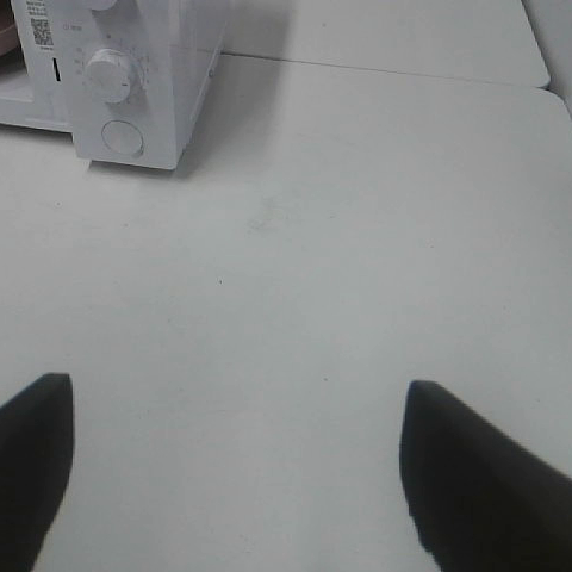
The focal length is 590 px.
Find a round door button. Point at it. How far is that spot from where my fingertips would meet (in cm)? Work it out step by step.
Where the fingertips would meet: pixel (245, 419), depth ~ 12.0 cm
Round door button: pixel (120, 136), depth ~ 51.1 cm
Forward = object depth - fingertip depth = 51.1 - 12.0 = 39.1 cm
Right of the fingertips ~ -10.6 cm
Down from the fingertips ~ -14.2 cm
Distance = sqrt(forward**2 + right**2 + down**2) = sqrt(39.1**2 + (-10.6)**2 + (-14.2)**2) = 42.9 cm
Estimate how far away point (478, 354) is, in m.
0.42
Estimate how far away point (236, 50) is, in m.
0.70
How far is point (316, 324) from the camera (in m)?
0.43
